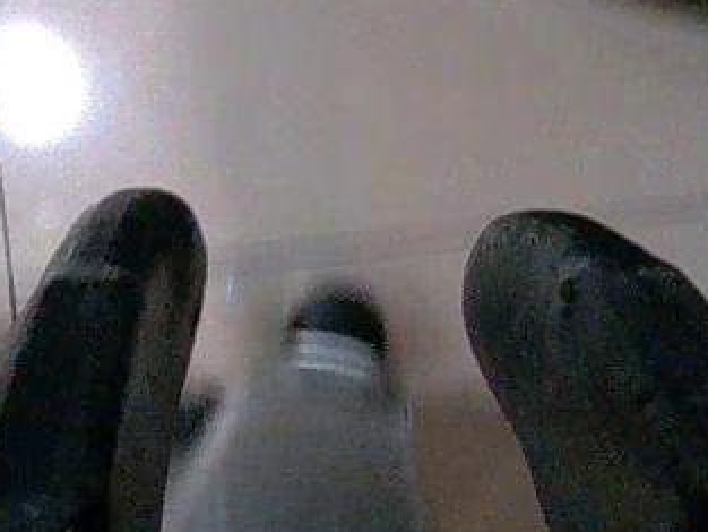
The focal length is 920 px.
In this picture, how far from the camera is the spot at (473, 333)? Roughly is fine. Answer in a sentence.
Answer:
In this image, the depth of the spot at (473, 333) is roughly 11 centimeters.
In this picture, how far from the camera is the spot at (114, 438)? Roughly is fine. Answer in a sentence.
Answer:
In this image, the depth of the spot at (114, 438) is roughly 6 centimeters.
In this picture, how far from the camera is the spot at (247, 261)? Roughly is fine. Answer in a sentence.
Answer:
In this image, the depth of the spot at (247, 261) is roughly 61 centimeters.
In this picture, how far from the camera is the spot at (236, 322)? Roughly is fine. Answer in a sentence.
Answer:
In this image, the depth of the spot at (236, 322) is roughly 61 centimeters.
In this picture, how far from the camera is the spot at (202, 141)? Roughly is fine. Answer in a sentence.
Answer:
In this image, the depth of the spot at (202, 141) is roughly 61 centimeters.
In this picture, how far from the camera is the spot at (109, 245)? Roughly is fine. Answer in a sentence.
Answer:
In this image, the depth of the spot at (109, 245) is roughly 8 centimeters.
